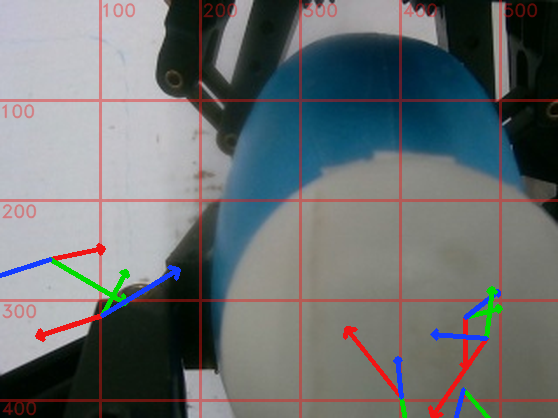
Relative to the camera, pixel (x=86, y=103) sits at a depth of 32.0 cm.
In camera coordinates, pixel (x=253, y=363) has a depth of 6.4 cm.
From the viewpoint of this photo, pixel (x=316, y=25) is 29.6 cm away.
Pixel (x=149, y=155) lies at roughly 31.1 cm from the camera.
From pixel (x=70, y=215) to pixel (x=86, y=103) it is 9.1 cm.
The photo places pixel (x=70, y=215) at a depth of 31.9 cm.
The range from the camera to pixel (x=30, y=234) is 32.4 cm.
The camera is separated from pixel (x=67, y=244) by 31.9 cm.
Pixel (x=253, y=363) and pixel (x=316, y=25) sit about 29.0 cm from each other.
